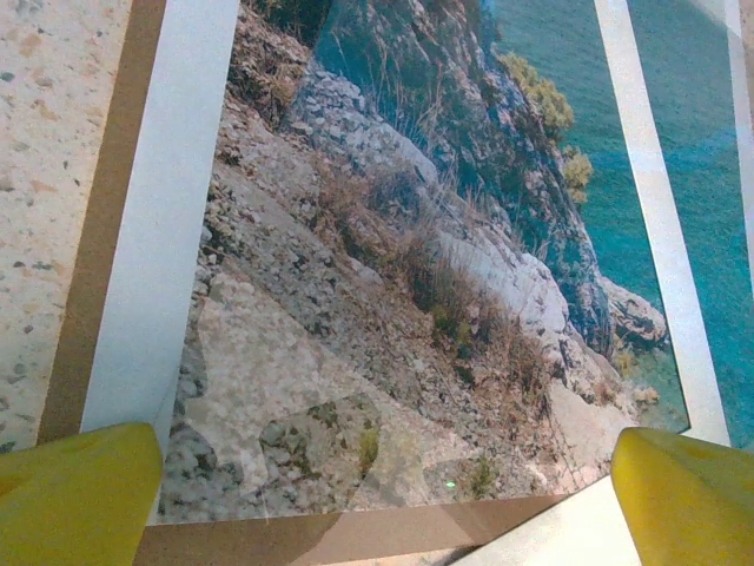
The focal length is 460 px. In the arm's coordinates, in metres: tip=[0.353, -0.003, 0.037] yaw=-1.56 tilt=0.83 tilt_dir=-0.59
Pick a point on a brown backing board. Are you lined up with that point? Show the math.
Brown backing board: pixel (355, 534)
Going straight down, the gripper lands at: (329, 435)
Gap right in the image ≈ 0.008 m
Gap up in the image ≈ -0.025 m
Image right, in the arm's axes = (cos(yaw), sin(yaw)) = (cos(-1.56), sin(-1.56)) = (0.011, -1.000)
Image up, in the arm's axes = (-sin(yaw), cos(yaw)) = (1.000, 0.011)
Move = gap right × image right + gap up × image up = 0.008 × (0.011, -1.000) + (-0.025) × (1.000, 0.011) = (-0.025, -0.008) m
New position = tip + move = (0.353, -0.003) + (-0.025, -0.008) = (0.328, -0.011) m
Length of the move = √((-0.025)² + (-0.008)²) = 0.026 m
Lined up (within 0.02 m)? 0.026 ≥ 0.02, so no
